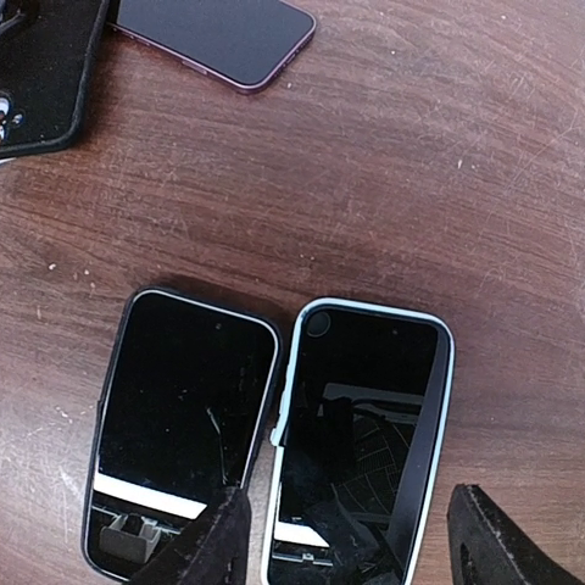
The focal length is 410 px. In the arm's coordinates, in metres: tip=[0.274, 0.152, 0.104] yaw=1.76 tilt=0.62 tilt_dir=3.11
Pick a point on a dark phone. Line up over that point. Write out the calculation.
Dark phone: pixel (184, 401)
Spot straight below the gripper: (318, 448)
Error right in the picture ≈ -0.060 m
Error up in the picture ≈ 0.021 m
Picture right, in the arm's axes = (cos(yaw), sin(yaw)) = (cos(1.76), sin(1.76)) = (-0.188, 0.982)
Picture up, in the arm's axes = (-sin(yaw), cos(yaw)) = (-0.982, -0.188)
Move = error right × picture right + error up × picture up = -0.060 × (-0.188, 0.982) + 0.021 × (-0.982, -0.188) = (-0.009, -0.063) m
New position = tip + move = (0.274, 0.152) + (-0.009, -0.063) = (0.265, 0.089) m
Length of the move = √((-0.009)² + (-0.063)²) = 0.064 m
Already lined up (within 0.02 m)? 0.064 ≥ 0.02, so no
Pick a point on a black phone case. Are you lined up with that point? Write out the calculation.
Black phone case: pixel (40, 72)
Spot straight below the gripper: (318, 448)
Error right in the picture ≈ -0.162 m
Error up in the picture ≈ 0.192 m
Picture right, in the arm's axes = (cos(yaw), sin(yaw)) = (cos(1.76), sin(1.76)) = (-0.188, 0.982)
Picture up, in the arm's axes = (-sin(yaw), cos(yaw)) = (-0.982, -0.188)
Move = error right × picture right + error up × picture up = -0.162 × (-0.188, 0.982) + 0.192 × (-0.982, -0.188) = (-0.158, -0.195) m
New position = tip + move = (0.274, 0.152) + (-0.158, -0.195) = (0.116, -0.043) m
Length of the move = √((-0.158)² + (-0.195)²) = 0.251 m
Lined up (within 0.02 m)? 0.251 ≥ 0.02, so no
